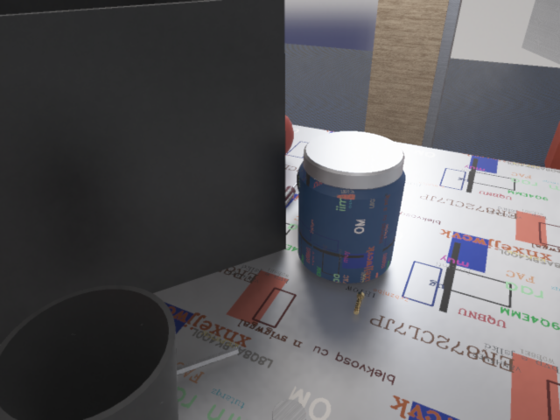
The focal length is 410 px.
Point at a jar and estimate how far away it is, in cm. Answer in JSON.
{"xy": [349, 205], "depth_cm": 31.1}
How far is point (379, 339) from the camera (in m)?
0.31
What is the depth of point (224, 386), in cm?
27.9
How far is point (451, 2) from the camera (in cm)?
196.0
